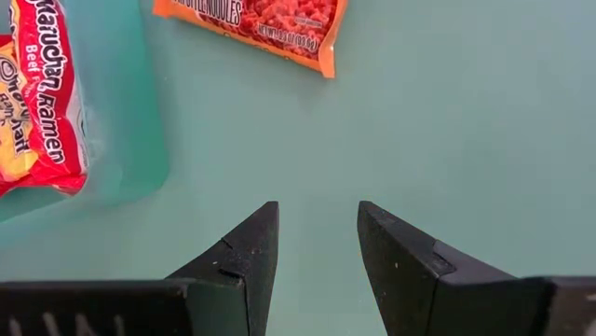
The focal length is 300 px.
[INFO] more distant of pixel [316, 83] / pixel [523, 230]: pixel [316, 83]
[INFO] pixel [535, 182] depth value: 15 centimetres
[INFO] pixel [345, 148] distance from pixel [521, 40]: 10 centimetres
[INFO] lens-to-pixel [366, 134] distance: 18 centimetres
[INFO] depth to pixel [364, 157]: 18 centimetres
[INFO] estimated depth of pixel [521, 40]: 15 centimetres
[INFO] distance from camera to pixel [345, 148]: 18 centimetres
